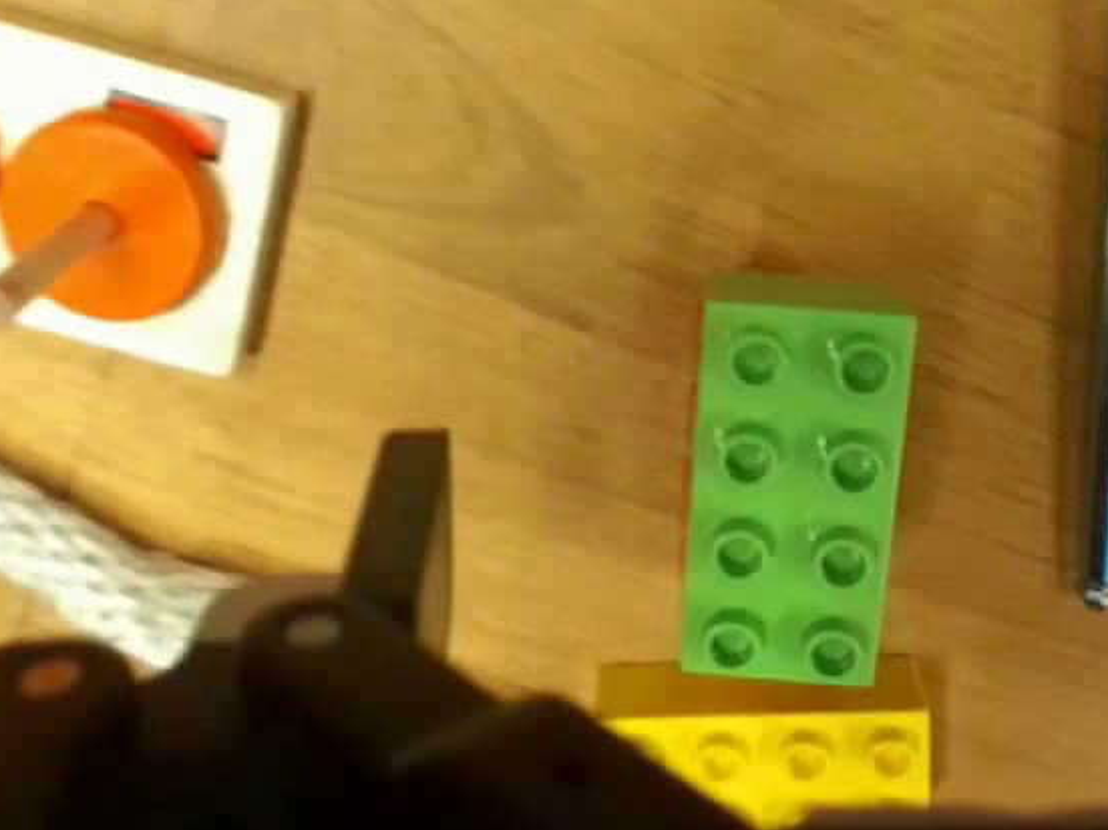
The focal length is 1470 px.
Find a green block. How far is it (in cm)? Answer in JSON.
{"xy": [805, 340], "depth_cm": 23.4}
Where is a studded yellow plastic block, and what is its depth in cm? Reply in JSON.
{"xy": [787, 748], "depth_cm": 26.9}
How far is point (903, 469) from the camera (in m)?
0.28
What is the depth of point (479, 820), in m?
0.09
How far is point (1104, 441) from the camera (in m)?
0.27
